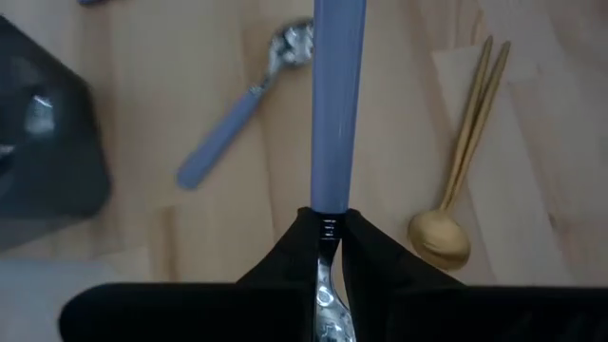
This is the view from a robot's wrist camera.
Prompt: Is moving up or moving down in the wrist cam view what aims the gripper at the blue-handled spoon at (337,104)?
Response: up

